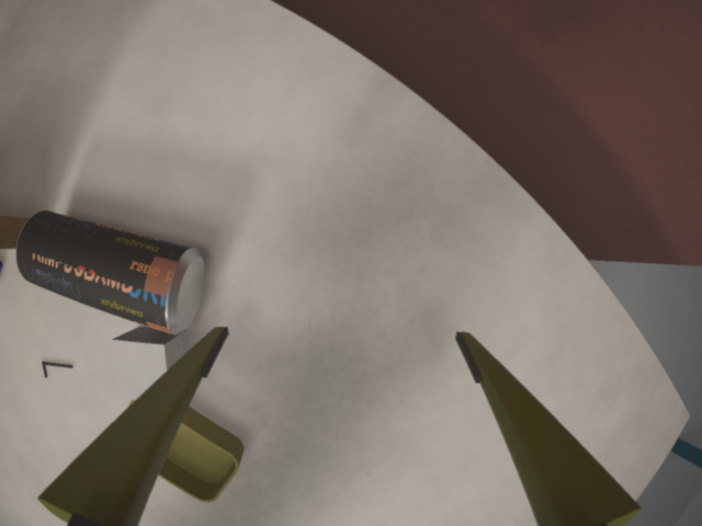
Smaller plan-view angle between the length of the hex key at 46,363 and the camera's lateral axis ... 2 deg
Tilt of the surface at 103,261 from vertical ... 70 deg
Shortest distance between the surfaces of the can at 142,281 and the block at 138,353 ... 5 mm
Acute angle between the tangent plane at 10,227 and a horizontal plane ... 90 deg
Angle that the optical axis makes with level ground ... 83 deg
